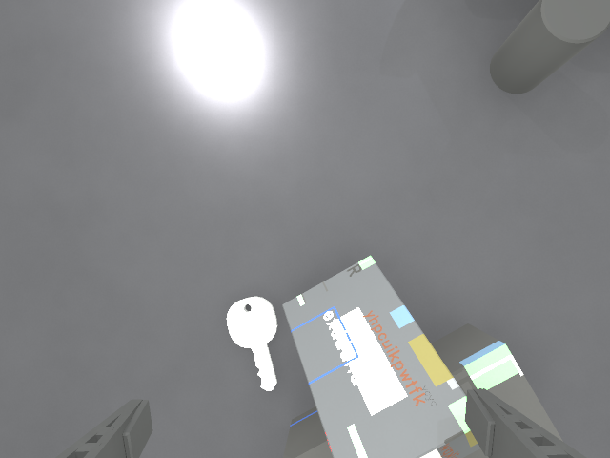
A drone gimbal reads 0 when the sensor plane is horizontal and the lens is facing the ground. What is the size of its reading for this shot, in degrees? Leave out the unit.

5

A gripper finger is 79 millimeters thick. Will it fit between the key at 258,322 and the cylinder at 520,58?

yep

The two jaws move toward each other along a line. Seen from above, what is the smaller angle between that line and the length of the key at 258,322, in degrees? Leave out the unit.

76

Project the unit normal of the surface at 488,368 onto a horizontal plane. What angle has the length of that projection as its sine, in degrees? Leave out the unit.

0

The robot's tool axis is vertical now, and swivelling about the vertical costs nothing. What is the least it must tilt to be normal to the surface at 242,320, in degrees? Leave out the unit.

0

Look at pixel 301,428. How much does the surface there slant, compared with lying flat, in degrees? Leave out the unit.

90

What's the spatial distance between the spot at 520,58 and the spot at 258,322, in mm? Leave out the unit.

177

